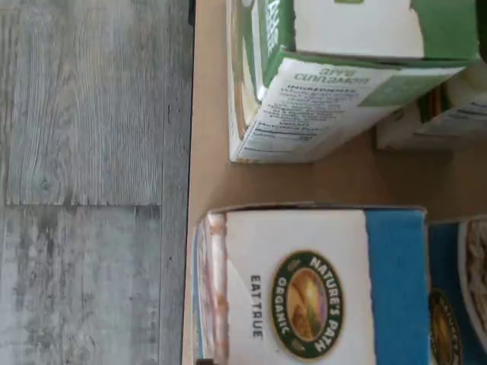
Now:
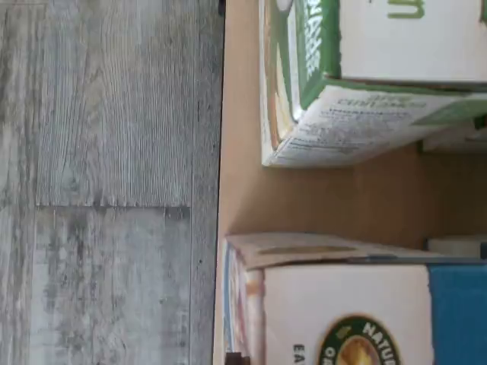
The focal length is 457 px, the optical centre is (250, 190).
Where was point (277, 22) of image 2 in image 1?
[242, 19]
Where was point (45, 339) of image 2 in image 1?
[13, 337]
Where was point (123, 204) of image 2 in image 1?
[94, 203]
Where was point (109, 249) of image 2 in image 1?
[79, 247]
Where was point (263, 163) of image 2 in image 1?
[231, 158]
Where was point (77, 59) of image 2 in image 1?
[50, 63]
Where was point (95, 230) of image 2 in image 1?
[65, 229]
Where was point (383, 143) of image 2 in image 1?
[338, 129]
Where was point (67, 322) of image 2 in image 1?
[36, 320]
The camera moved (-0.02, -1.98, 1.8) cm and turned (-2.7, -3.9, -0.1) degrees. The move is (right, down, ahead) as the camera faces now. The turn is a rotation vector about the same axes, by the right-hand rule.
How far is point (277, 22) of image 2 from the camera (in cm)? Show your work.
Same point in image 1: (242, 19)
Lens distortion: small
Without the rotation = (242, 19) rotated by (2.7, 3.9, 0.1) degrees = (274, -6)
Shift in y = -6 - 22 = -28 px
Pixels from centre = -6 - 190 = -196 px
Depth = (focal length * move down - pixels from centre * move ahead) / shift = (457 * (-1.98) - (-196) * 1.8) / (-28) = (-904.86 - (-352.8)) / (-28) = -552.06 / (-28) = 19.7 cm
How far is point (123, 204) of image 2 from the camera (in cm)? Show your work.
Same point in image 1: (94, 203)
Lens distortion: small
Without the rotation = (94, 203) rotated by (2.7, 3.9, 0.1) degrees = (128, 181)
Shift in y = 181 - 204 = -23 px
Pixels from centre = 181 - 190 = -9 px
Depth = (focal length * move down - pixels from centre * move ahead) / shift = (457 * (-1.98) - (-9) * 1.8) / (-23) = (-904.86 - (-16.2)) / (-23) = -888.66 / (-23) = 38.6 cm
